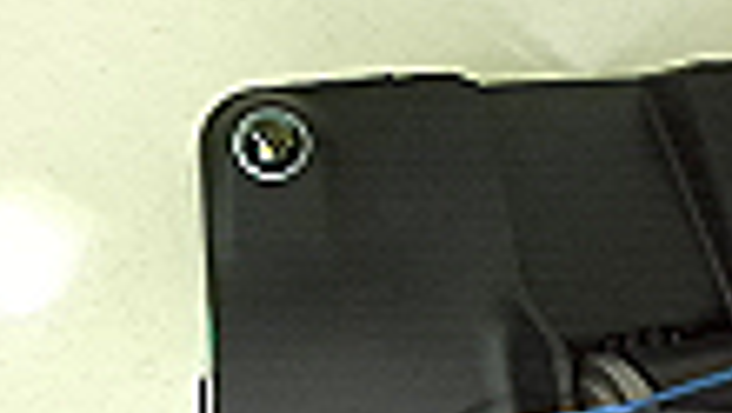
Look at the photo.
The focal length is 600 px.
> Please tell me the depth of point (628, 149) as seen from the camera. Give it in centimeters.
51.8 cm
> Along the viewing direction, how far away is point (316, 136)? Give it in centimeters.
45.8 cm
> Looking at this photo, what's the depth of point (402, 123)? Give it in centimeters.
46.7 cm
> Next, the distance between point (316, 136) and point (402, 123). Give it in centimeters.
6.7 cm
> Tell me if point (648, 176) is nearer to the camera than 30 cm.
no
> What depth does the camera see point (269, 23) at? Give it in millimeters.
778 mm
